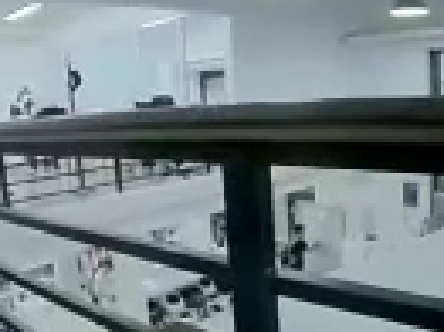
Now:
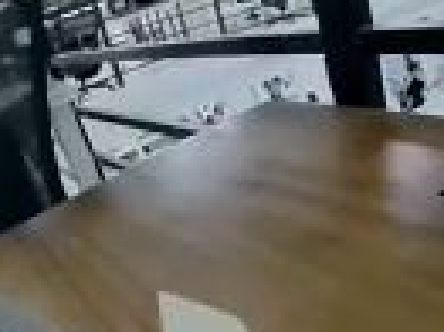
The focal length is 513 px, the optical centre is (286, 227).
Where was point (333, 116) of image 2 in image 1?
out of view
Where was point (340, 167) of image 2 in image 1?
out of view
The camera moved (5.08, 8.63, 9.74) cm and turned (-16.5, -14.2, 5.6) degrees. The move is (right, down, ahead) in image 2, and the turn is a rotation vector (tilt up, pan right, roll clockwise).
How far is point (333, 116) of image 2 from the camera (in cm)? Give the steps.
Match in image 1: out of view, so can't triangulate
Depth ≈ 51.1 cm
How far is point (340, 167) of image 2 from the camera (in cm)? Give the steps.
Match in image 1: out of view, so can't triangulate
Depth ≈ 39.8 cm
